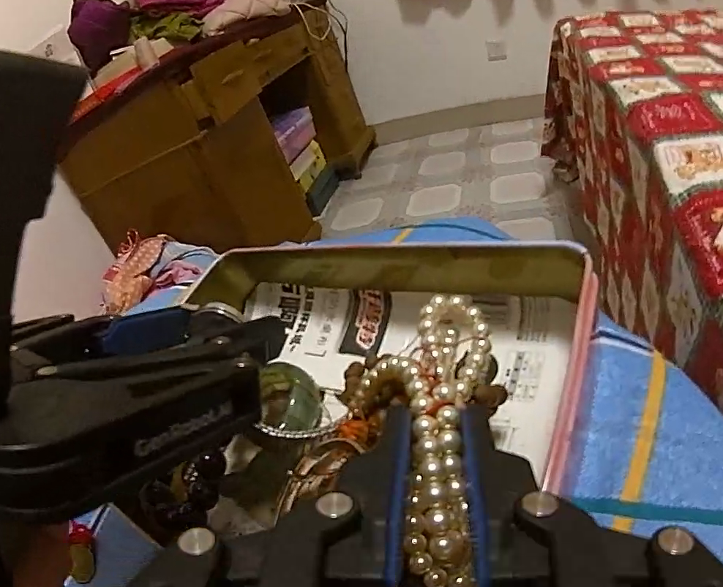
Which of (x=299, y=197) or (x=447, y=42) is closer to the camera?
(x=299, y=197)

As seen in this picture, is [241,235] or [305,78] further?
[305,78]

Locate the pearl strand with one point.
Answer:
[444,392]

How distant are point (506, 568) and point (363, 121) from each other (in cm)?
212.3

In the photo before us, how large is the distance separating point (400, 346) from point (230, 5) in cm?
146.2

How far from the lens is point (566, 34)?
0.749 m

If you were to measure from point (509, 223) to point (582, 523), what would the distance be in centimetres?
133.3

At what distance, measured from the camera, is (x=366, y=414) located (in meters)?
0.159

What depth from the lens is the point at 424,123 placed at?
201.9cm

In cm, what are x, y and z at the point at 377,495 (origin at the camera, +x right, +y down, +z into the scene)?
(0.2, 4.0, 8.2)

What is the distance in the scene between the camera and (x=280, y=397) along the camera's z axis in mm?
184

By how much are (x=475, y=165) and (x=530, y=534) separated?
1.725m

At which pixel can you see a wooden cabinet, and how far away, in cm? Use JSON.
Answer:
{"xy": [210, 150], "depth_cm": 103.4}

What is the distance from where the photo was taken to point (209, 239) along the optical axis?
1203mm

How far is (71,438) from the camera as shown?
72 mm

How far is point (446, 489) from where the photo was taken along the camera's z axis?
10.2cm

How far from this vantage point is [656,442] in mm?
125

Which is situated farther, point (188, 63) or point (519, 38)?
point (519, 38)

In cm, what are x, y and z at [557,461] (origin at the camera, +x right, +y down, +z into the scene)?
(4.8, 4.2, 9.9)
